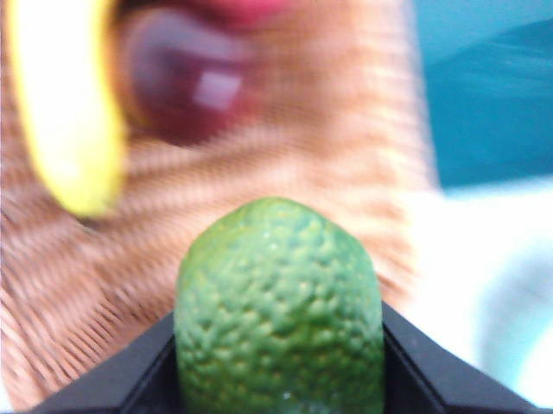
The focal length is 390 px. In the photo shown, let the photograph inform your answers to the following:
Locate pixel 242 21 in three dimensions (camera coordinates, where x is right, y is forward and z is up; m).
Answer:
(-0.018, 0.176, 0.083)

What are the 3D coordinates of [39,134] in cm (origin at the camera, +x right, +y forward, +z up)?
(-10.3, 16.7, 3.1)

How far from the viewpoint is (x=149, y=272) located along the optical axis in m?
0.221

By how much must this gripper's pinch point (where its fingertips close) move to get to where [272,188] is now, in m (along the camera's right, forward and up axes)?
(-0.007, 0.112, 0.041)

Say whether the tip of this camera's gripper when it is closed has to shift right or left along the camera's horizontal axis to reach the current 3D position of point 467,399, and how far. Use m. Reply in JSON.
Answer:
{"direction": "right", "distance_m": 0.031}

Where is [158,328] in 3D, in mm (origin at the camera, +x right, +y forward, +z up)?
(-31, 97, -30)

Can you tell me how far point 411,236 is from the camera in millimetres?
193

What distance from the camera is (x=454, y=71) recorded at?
26.0cm

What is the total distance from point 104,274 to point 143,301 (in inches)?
1.02

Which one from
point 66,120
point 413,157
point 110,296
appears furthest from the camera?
point 110,296

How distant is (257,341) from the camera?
7.3cm

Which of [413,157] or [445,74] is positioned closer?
[413,157]

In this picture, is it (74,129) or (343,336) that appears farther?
(74,129)

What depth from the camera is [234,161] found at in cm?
22.9

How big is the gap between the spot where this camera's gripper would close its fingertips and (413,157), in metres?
0.108

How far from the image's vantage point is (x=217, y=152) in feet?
0.743

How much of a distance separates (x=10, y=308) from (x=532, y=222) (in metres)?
0.317

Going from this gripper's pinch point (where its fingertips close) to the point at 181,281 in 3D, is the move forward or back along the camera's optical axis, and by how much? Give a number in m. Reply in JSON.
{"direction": "back", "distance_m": 0.037}

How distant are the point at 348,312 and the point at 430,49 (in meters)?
0.231

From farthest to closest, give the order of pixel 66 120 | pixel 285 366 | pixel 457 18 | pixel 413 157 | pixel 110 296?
pixel 457 18 → pixel 110 296 → pixel 413 157 → pixel 66 120 → pixel 285 366

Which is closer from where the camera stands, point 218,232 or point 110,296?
point 218,232

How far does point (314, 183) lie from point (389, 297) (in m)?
0.078

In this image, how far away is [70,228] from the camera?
207 millimetres

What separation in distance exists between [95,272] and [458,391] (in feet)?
0.645

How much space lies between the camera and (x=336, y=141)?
219mm

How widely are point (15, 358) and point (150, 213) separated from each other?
3.57 inches

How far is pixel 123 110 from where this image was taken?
7.01 inches
